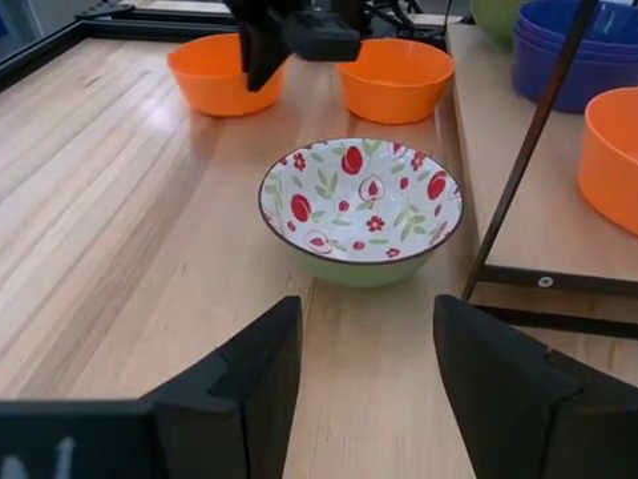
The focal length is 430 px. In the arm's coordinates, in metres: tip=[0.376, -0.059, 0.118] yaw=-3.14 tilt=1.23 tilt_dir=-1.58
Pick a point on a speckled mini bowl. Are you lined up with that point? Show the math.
Speckled mini bowl: pixel (362, 206)
Going straight down, the gripper lands: below the picture
Error right in the picture ≈ 0.013 m
Error up in the picture ≈ 0.182 m
Picture right, in the arm's axes = (cos(yaw), sin(yaw)) = (cos(-3.14), sin(-3.14)) = (-1.000, -0.002)
Picture up, in the arm's axes = (-sin(yaw), cos(yaw)) = (0.002, -1.000)
Move = error right × picture right + error up × picture up = 0.013 × (-1.000, -0.002) + 0.182 × (0.002, -1.000) = (-0.013, -0.182) m
New position = tip + move = (0.376, -0.059) + (-0.013, -0.182) = (0.363, -0.241) m
Length of the move = √((-0.013)² + (-0.182)²) = 0.182 m
Lined up (within 0.02 m)? 0.182 ≥ 0.02, so no
